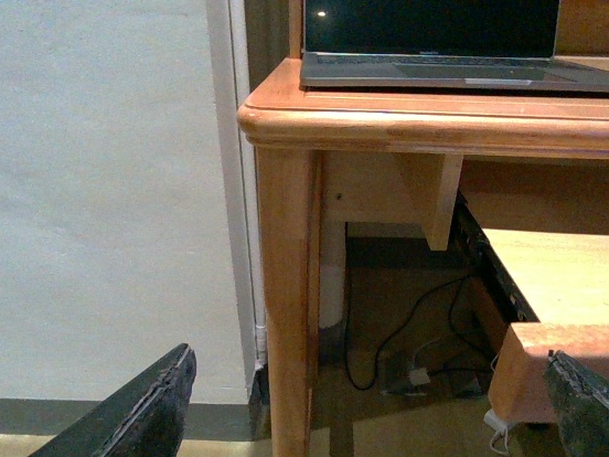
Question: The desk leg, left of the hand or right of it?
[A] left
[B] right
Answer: [A]

